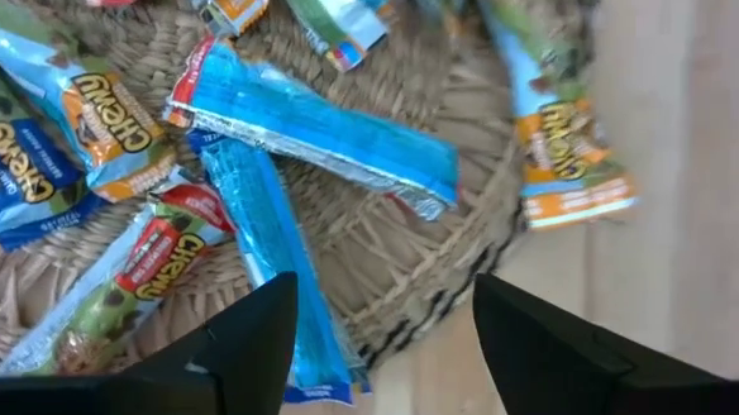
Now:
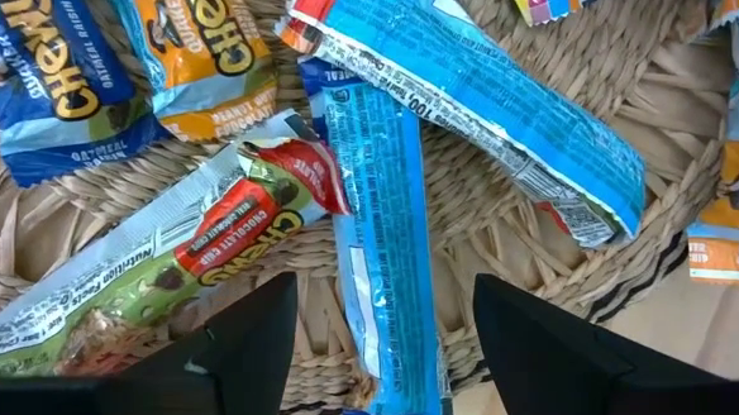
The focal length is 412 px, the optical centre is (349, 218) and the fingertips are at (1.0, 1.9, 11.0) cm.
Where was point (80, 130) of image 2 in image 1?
[44, 209]
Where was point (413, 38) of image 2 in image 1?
[245, 102]
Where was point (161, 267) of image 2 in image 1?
[107, 291]
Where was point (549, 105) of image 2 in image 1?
[354, 124]
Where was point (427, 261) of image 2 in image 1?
[303, 254]
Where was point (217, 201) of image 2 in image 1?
[139, 237]
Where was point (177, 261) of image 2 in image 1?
[117, 284]
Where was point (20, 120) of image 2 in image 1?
[3, 209]
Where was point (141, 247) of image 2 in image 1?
[97, 283]
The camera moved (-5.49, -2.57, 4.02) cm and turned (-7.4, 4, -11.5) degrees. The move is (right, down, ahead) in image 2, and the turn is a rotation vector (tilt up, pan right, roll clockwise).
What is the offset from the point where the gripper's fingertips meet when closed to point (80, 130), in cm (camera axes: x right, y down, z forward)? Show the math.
Same point in image 1: (44, 209)
Lens distortion: small
Without the rotation = (44, 209) rotated by (7.4, -4, 11.5) degrees = (4, 85)
Shift in x = 4 - 80 = -76 px
Pixels from centre = 4 - 349 = -345 px
Depth = (focal length * move right - pixels from centre * move ahead) / shift = (412 * (-5.49) - (-345) * 4.02) / (-76) = (-2261.88 - (-1386.9)) / (-76) = -874.98 / (-76) = 11.5 cm
Right of the camera = (x - centre x) * depth / focal length = (80 - 349) * 11.5 / 412 = -7.5 cm
Down from the camera = (y - centre y) * depth / focal length = (130 - 218) * 11.5 / 412 = -2.5 cm
Offset = (right, down, depth) - fingertips = (-7.5, -2.5, 11.5) - (1.0, 1.9, 11.0) = (-8.5, -4.4, 0.5) cm
Between the fingers? no
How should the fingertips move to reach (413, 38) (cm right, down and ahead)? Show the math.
Same point in image 1: (245, 102)
Lens distortion: small
Without the rotation = (245, 102) rotated by (7.4, -4, 11.5) degrees = (241, 16)
Shift in x = 241 - 413 = -172 px
Pixels from centre = 241 - 349 = -108 px
Depth = (focal length * move right - pixels from centre * move ahead) / shift = (412 * (-5.49) - (-108) * 4.02) / (-172) = (-2261.88 - (-434.16)) / (-172) = -1827.72 / (-172) = 10.6 cm
Right of the camera = (x - centre x) * depth / focal length = (413 - 349) * 10.6 / 412 = 1.6 cm
Down from the camera = (y - centre y) * depth / focal length = (38 - 218) * 10.6 / 412 = -4.6 cm
Offset = (right, down, depth) - fingertips = (1.6, -4.6, 10.6) - (1.0, 1.9, 11.0) = (0.6, -6.5, -0.4) cm
Between the fingers? no
